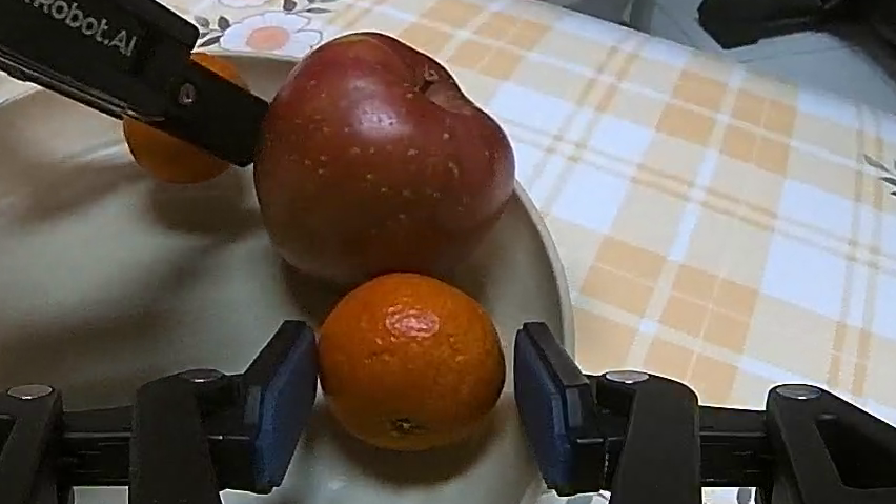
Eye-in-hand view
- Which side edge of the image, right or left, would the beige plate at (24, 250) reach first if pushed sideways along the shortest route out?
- left
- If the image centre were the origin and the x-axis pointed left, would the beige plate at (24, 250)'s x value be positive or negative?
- positive
